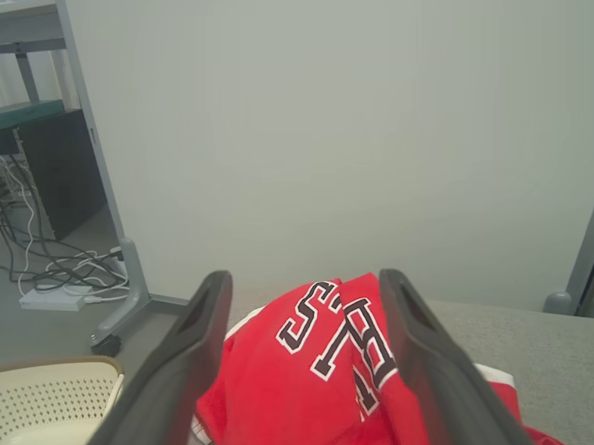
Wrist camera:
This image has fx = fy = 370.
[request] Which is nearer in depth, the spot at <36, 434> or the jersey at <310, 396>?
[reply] The jersey at <310, 396>.
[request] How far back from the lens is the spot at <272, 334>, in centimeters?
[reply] 23.9 centimeters.
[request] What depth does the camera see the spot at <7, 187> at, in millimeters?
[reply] 1450 millimeters.
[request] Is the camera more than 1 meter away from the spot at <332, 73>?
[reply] Nope.
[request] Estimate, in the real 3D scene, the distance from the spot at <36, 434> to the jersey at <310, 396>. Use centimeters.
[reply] 74.7 centimeters.
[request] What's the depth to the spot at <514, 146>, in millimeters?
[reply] 563 millimeters.
